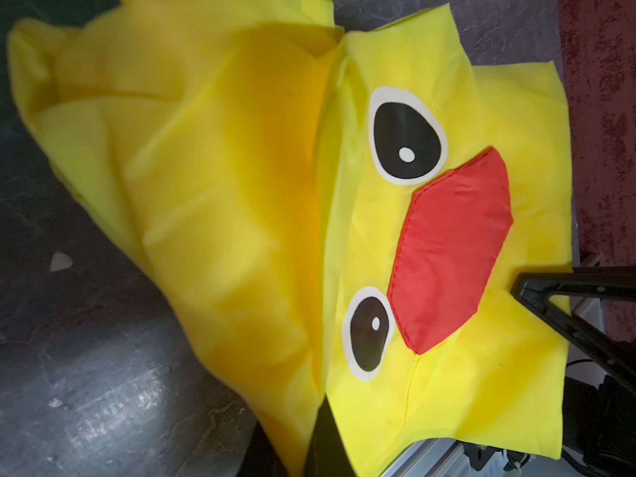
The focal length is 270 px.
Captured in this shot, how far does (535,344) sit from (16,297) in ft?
0.944

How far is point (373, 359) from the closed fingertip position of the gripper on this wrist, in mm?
70

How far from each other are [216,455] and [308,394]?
13.0 centimetres

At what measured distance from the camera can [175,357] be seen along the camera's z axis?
0.147m

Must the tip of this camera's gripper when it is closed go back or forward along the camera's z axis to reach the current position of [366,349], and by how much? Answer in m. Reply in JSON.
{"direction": "forward", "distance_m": 0.053}

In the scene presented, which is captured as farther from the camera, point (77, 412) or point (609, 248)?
point (609, 248)

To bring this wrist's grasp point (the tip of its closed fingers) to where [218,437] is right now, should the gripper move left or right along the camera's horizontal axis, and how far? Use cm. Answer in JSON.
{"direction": "left", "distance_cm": 5.4}

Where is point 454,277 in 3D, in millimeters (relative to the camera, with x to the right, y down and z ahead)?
(83, 22, 173)

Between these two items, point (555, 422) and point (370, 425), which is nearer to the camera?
point (370, 425)

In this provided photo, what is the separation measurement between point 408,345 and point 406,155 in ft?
0.351

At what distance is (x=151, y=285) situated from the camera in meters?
0.139

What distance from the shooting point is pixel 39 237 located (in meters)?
0.113

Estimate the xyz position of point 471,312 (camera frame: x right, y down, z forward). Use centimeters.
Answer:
(9.7, 4.4, 18.0)

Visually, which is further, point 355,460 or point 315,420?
point 355,460

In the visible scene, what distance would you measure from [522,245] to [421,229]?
64mm

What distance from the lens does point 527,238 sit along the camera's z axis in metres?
0.173

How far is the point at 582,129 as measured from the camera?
1.528ft

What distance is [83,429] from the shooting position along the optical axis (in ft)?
0.409

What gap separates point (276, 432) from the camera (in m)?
0.067

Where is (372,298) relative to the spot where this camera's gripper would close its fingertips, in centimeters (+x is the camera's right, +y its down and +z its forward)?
(3.8, -1.9, 5.7)

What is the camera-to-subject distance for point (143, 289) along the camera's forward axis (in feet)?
0.450

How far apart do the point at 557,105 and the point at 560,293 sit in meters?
0.102

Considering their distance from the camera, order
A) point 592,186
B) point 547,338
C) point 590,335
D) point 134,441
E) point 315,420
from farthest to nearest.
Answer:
point 592,186 → point 547,338 → point 590,335 → point 134,441 → point 315,420

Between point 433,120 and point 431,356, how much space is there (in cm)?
13.6

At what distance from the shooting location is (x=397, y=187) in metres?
0.153

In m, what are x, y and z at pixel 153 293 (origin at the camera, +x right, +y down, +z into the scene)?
(-0.091, 0.029, 0.140)

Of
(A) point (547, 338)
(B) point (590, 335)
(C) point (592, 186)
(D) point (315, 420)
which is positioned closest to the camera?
(D) point (315, 420)
